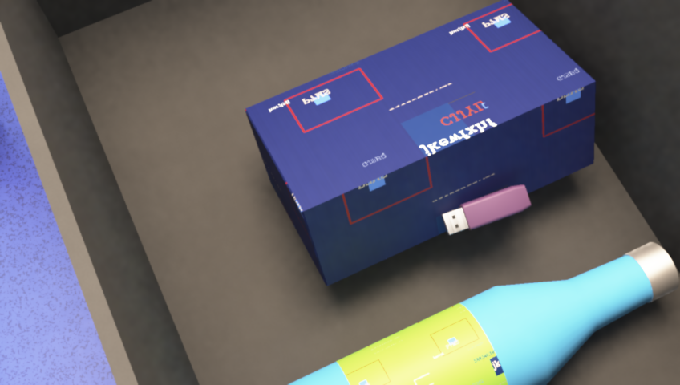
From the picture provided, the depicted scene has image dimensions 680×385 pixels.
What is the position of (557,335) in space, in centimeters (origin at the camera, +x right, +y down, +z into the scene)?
(11.5, 7.6, 47.1)

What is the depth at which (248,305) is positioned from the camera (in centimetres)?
53.5

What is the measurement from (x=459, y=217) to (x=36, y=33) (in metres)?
0.251

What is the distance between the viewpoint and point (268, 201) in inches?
22.07

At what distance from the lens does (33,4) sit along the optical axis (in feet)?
1.757

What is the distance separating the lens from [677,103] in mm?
460

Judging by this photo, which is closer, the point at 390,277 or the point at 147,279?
the point at 147,279

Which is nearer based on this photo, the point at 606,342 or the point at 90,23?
the point at 606,342

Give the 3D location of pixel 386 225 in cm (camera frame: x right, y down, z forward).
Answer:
(2.6, 1.8, 48.8)

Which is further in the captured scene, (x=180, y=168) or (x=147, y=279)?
(x=180, y=168)

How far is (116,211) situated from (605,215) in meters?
0.294

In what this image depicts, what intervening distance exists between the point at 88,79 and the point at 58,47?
2.9cm

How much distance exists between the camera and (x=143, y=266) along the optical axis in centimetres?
50.0

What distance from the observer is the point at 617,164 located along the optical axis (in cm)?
55.3

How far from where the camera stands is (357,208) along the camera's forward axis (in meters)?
0.470

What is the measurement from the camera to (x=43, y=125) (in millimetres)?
351

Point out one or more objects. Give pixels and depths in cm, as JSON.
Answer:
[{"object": "bottle", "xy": [508, 329], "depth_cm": 46.5}]

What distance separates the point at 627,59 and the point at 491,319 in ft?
0.529
